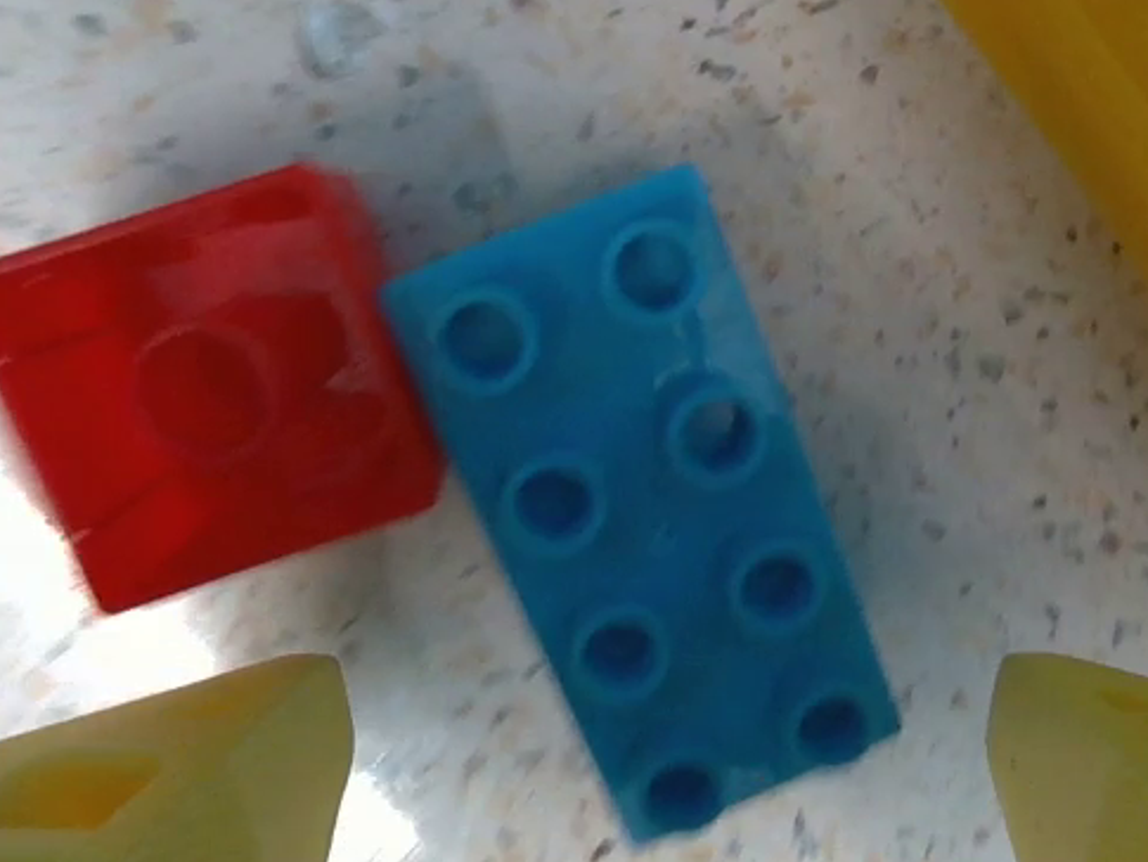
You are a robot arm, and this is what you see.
Q: Putting the studded light-blue lego at (x=640, y=524) and the red lego at (x=190, y=382) in a lunchbox without changing their sideways order in the image, on which side does the studded light-blue lego at (x=640, y=524) end up: right or left?
A: right
Q: Nudge the red lego at (x=190, y=382) a little leftward in the picture: are the studded light-blue lego at (x=640, y=524) and the red lego at (x=190, y=382) then further apart or closer together?
A: further apart
